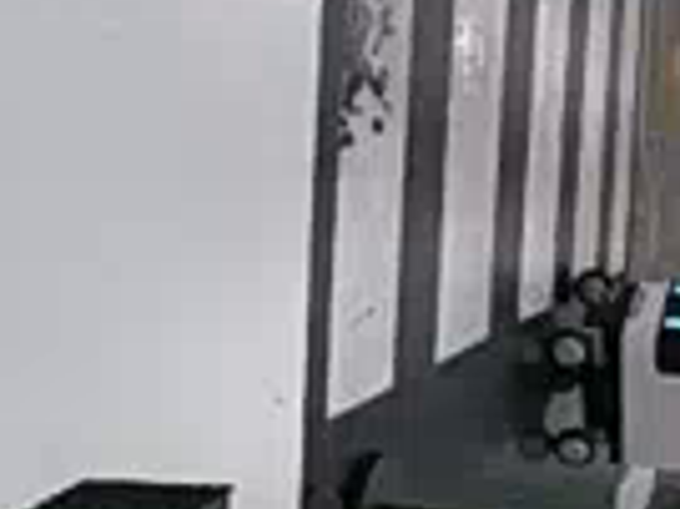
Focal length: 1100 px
- Do you think pixel column 465, row 309 or pixel column 622, row 73 is closer to the camera?
A. pixel column 465, row 309
B. pixel column 622, row 73
- A
- Would you say pixel column 622, row 57 is behind pixel column 496, row 330, depth-wise, from the camera's view?
A. No
B. Yes
- B
- ok so pixel column 289, row 224 and pixel column 158, row 183, which one is further away from the camera in this shot
A. pixel column 158, row 183
B. pixel column 289, row 224
- B
